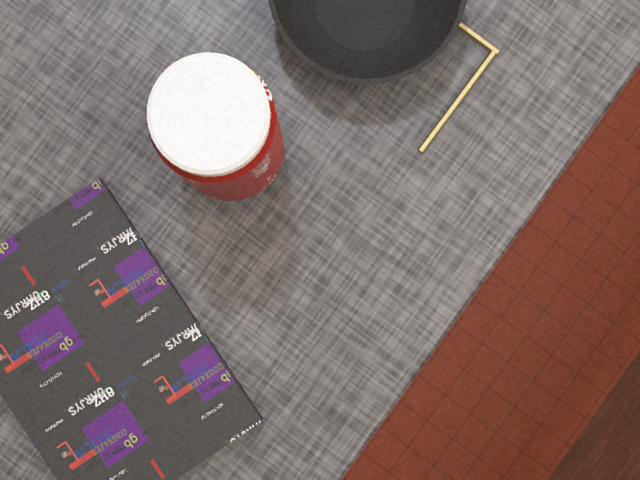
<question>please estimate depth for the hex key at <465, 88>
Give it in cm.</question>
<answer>66.3</answer>
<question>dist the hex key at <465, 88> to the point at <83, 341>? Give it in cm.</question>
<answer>27.1</answer>
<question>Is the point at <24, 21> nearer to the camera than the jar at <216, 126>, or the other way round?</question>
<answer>jar at <216, 126></answer>
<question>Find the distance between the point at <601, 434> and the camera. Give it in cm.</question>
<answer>126.3</answer>
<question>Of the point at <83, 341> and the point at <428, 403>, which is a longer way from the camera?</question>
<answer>point at <428, 403></answer>
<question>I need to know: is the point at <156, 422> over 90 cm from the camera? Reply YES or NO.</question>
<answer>NO.</answer>
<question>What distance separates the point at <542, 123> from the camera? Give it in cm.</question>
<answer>66.6</answer>
